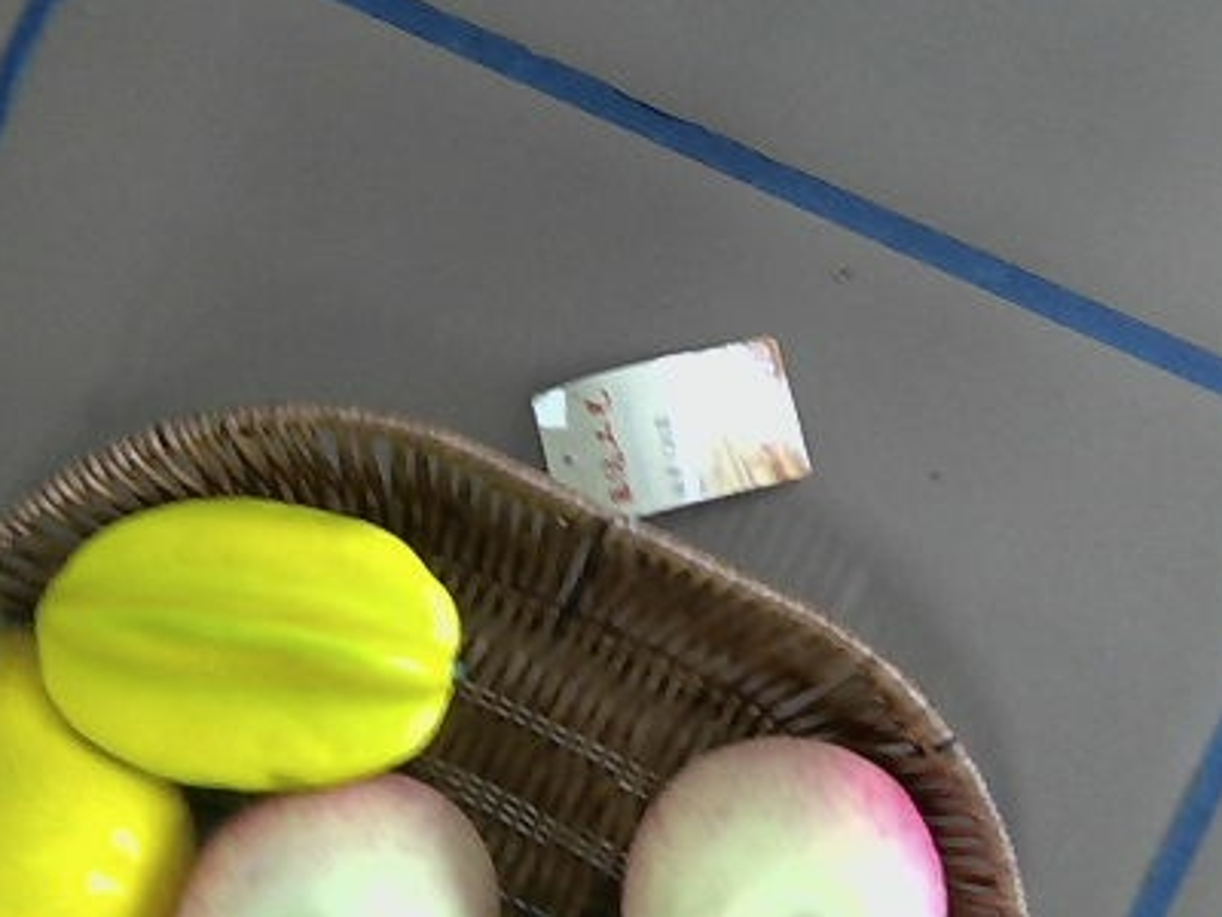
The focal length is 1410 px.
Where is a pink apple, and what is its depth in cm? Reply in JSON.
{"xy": [783, 875], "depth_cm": 32.6}
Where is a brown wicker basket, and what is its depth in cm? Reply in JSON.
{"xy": [621, 652], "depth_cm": 39.6}
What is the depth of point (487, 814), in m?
0.397
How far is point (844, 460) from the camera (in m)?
0.407
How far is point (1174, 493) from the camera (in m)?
0.406
